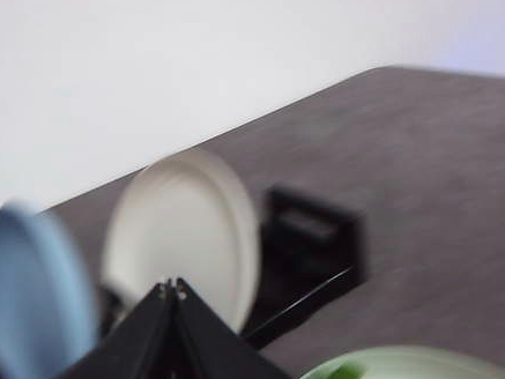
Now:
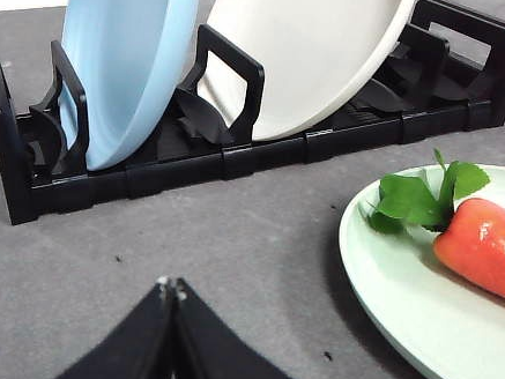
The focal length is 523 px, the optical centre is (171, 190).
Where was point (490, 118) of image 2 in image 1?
[353, 278]
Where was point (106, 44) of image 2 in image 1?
[26, 338]
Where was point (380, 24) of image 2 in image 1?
[237, 281]
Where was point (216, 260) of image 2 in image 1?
out of view
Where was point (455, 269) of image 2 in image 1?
out of view
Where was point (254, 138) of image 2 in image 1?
hidden
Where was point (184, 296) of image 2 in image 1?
on the gripper
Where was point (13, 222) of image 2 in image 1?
out of view
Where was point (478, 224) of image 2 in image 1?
out of view
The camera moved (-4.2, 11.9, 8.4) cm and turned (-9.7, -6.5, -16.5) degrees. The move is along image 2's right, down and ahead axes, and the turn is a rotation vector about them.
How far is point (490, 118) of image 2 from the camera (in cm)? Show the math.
Same point in image 1: (353, 278)
Lens distortion: small
Without the rotation = (353, 278) rotated by (9.7, 6.5, 16.5) degrees = (396, 249)
Parallax in y = 249 - 118 = 131 px
Pixels from centre = 249 - 190 = 59 px
Depth = (focal length * move down - pixels from centre * move ahead) / parallax = (523 * 11.9 - 59 * 8.4) / 131 = (6223.7 - 495.6) / 131 = 5728.1 / 131 = 43.7 cm
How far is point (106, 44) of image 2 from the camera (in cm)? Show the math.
Same point in image 1: (26, 338)
Lens distortion: small
Without the rotation = (26, 338) rotated by (9.7, 6.5, 16.5) degrees = (69, 208)
Parallax in y = 208 - 44 = 164 px
Pixels from centre = 208 - 190 = 18 px
Depth = (focal length * move down - pixels from centre * move ahead) / parallax = (523 * 11.9 - 18 * 8.4) / 164 = (6223.7 - 151.2) / 164 = 6072.5 / 164 = 37.0 cm
